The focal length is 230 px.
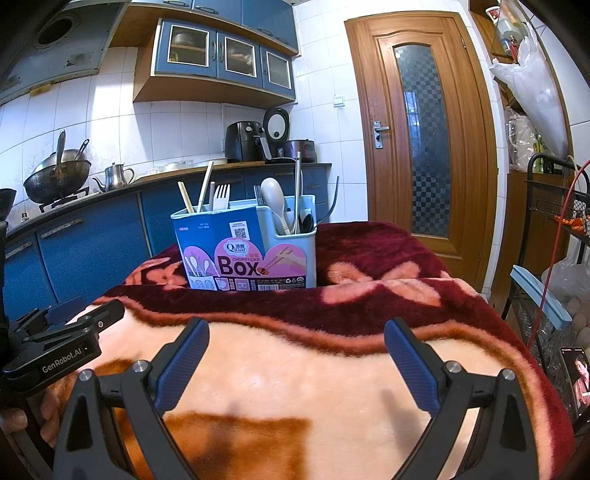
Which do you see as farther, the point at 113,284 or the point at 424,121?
the point at 424,121

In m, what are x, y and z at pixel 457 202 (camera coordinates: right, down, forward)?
(0.972, -0.322, 1.073)

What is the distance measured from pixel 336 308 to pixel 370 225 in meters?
0.361

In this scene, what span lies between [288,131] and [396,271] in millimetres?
1575

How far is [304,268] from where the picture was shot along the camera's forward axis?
0.278m

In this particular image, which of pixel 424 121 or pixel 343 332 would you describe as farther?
pixel 424 121

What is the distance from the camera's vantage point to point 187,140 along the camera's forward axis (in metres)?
1.129

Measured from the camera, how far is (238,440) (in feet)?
0.328

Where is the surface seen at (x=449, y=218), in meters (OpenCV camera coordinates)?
(0.943, -0.229, 1.139)

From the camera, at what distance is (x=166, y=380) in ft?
0.202

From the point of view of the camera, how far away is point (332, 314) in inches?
8.75

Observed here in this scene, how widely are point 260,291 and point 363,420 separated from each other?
7.95 inches

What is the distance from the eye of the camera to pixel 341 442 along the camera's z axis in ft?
0.313

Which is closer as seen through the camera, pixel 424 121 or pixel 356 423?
pixel 356 423

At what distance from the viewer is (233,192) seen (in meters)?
0.901

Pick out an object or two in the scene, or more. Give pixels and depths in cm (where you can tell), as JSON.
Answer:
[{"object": "wire rack", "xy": [563, 213]}, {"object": "white fork", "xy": [221, 195], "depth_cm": 31.5}, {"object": "grey-white spoon", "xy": [275, 197], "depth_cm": 29.5}]

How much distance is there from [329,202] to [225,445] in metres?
1.594

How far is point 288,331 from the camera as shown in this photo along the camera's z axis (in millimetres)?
202
